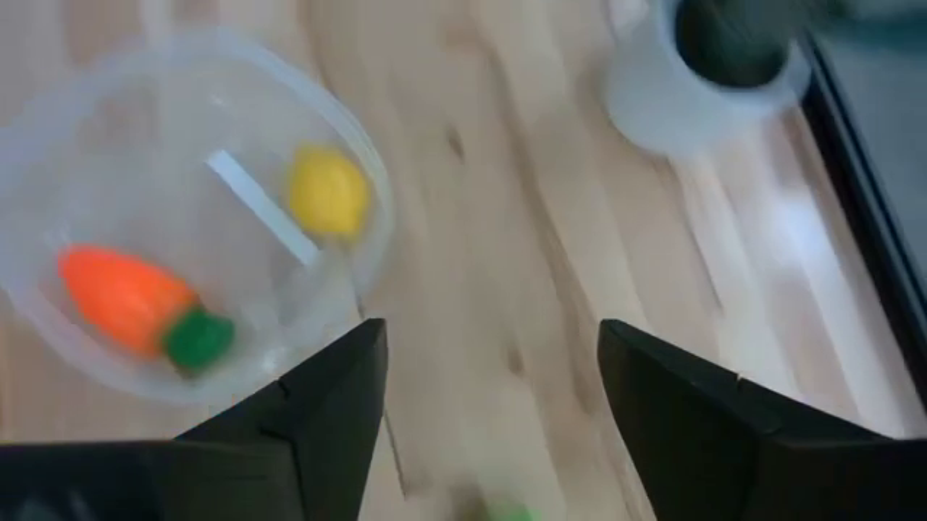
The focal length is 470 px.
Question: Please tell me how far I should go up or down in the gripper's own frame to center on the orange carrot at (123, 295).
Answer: Down: 0.038 meters.

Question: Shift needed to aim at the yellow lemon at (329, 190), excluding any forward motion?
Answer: Left: 0.079 meters, up: 0.003 meters.

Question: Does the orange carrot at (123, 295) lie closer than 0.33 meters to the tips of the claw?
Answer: Yep.

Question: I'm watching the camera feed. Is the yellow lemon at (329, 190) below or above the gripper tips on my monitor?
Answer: Above.

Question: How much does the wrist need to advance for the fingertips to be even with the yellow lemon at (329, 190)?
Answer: ~0.145 meters.

